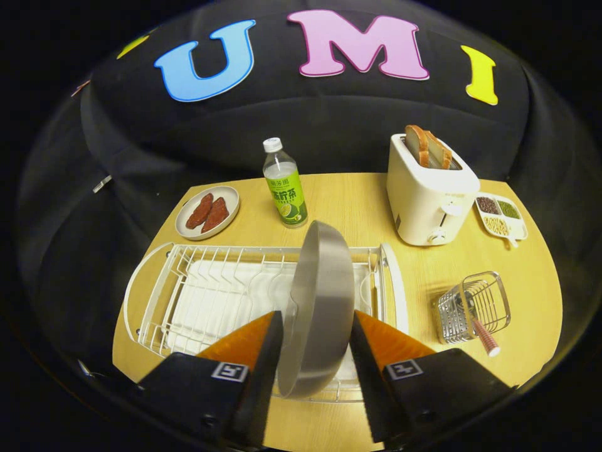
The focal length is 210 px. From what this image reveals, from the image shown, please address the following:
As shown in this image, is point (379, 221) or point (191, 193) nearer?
point (379, 221)

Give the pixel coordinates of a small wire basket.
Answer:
(474,307)

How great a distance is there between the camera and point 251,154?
1.885ft

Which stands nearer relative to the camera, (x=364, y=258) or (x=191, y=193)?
(x=364, y=258)

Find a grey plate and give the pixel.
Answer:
(320, 301)

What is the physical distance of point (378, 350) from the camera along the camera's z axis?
0.08 metres

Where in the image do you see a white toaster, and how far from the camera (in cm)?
(430,191), 24.4 cm

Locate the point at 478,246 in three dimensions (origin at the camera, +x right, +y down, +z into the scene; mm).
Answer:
(364, 44, 304)

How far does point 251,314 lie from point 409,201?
0.33 meters

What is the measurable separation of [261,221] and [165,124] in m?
0.49

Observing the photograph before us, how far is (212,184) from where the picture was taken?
2.061 feet

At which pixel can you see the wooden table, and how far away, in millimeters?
[361,201], 464 millimeters

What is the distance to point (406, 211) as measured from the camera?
1.029ft

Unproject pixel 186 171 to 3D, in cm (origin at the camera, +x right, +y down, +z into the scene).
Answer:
(-41.7, -23.0, 63.8)

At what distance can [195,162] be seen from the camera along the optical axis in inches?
23.63

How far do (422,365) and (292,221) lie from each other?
14.70 inches

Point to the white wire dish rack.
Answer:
(204, 295)

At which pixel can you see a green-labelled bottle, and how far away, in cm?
(285, 183), 33.8 cm

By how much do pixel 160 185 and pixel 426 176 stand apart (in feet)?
2.82

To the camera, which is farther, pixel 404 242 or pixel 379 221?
pixel 379 221

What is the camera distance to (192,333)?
0.28 metres

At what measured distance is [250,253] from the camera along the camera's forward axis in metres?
0.39

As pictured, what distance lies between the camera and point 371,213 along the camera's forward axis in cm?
43.1
